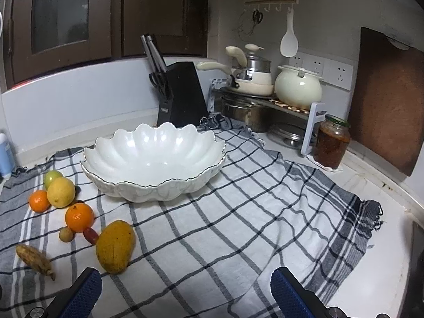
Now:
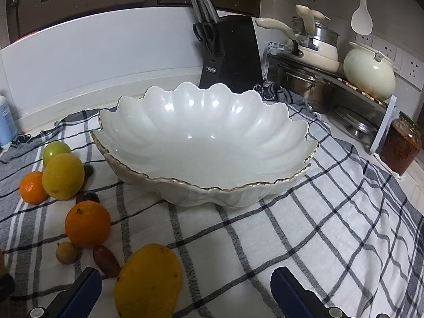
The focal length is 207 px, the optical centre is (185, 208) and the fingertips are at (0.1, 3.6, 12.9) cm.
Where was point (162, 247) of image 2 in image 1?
[123, 221]
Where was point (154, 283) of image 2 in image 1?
[117, 236]
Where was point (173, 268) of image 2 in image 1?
[129, 229]
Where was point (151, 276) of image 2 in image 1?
[116, 233]
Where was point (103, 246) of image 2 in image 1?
[90, 228]
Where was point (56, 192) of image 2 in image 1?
[57, 201]
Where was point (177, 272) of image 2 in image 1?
[130, 232]
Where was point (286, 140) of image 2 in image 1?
[210, 157]
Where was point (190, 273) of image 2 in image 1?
[141, 239]
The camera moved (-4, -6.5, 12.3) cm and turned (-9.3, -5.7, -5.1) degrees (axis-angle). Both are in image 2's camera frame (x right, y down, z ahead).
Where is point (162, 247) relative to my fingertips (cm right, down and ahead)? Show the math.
Same point in image 1: (123, 221)
Lens distortion: small
Without the rotation = (123, 221) rotated by (9.3, 5.7, 5.1) degrees = (145, 183)
Disparity in y = 183 - 247 = -64 px
Pixels from centre = 183 - 208 = -25 px
Depth = (focal length * move down - pixels from centre * move ahead) / disparity = (207 * (-6.5) - (-25) * 12.3) / (-64) = (-1345.5 - (-307.5)) / (-64) = -1038 / (-64) = 16.2 cm
Right of the camera = (x - centre x) * depth / focal length = (162 - 185) * 16.2 / 207 = -1.8 cm
Down from the camera = (y - centre y) * depth / focal length = (247 - 208) * 16.2 / 207 = 3.1 cm
Offset = (right, down, depth) - fingertips = (-1.8, 3.1, 16.2) - (0.1, 3.6, 12.9) = (-1.9, -0.5, 3.3) cm
Is that point where the fingertips would close? no
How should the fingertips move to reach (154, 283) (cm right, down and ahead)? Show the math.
Same point in image 1: (117, 236)
Lens distortion: small
Without the rotation = (117, 236) rotated by (9.3, 5.7, 5.1) degrees = (139, 197)
Disparity in y = 197 - 283 = -86 px
Pixels from centre = 197 - 208 = -11 px
Depth = (focal length * move down - pixels from centre * move ahead) / disparity = (207 * (-6.5) - (-11) * 12.3) / (-86) = (-1345.5 - (-135.3)) / (-86) = -1210.2 / (-86) = 14.1 cm
Right of the camera ≈ -2.3 cm
Down from the camera ≈ 5.4 cm
Offset = (right, down, depth) - fingertips = (-2.3, 5.4, 14.1) - (0.1, 3.6, 12.9) = (-2.4, 1.8, 1.2) cm
Is that point where the fingertips would close? no
